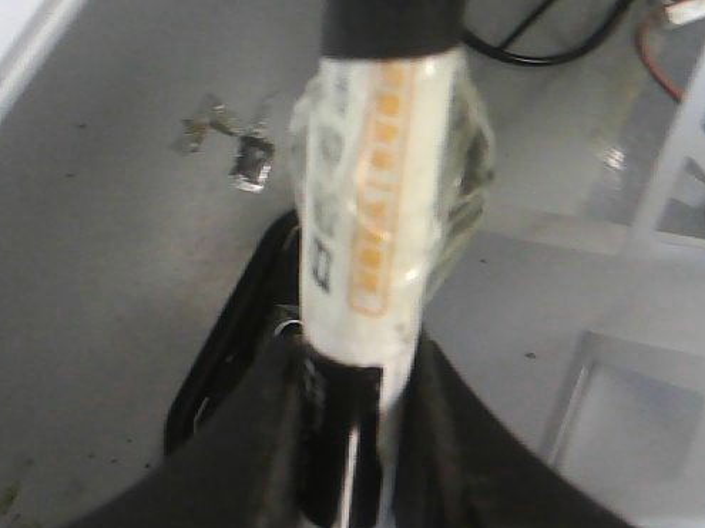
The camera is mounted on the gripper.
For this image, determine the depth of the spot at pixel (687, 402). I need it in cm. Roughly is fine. 40 cm.
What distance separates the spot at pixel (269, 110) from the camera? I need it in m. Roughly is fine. 1.00 m.
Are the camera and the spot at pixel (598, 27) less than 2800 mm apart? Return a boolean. True
